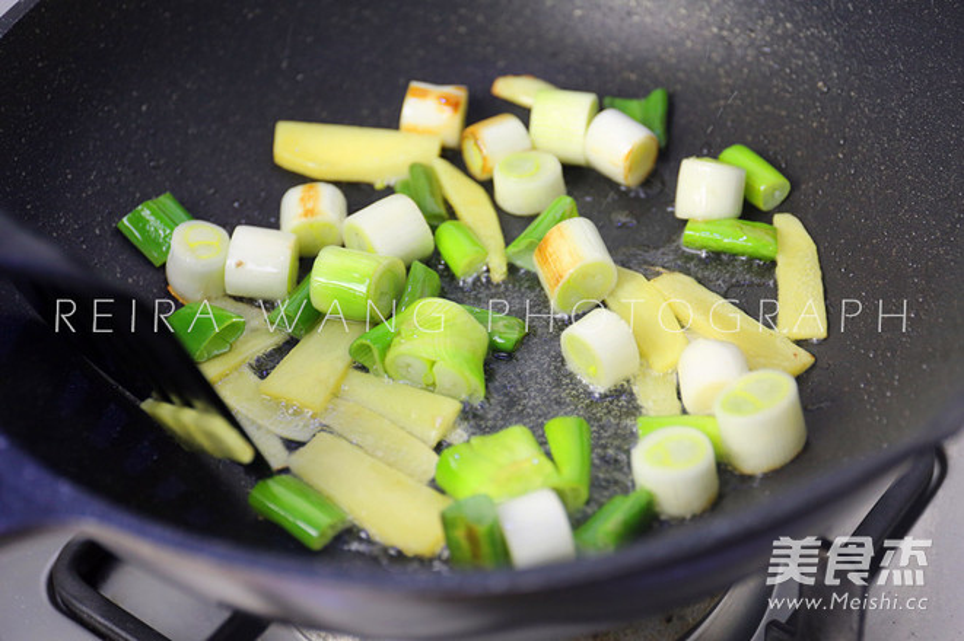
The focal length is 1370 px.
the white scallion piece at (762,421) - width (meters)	0.021
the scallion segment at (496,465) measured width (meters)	0.016
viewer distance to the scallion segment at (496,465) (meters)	0.323
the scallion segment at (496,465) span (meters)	0.027
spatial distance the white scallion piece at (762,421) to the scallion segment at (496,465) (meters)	0.062
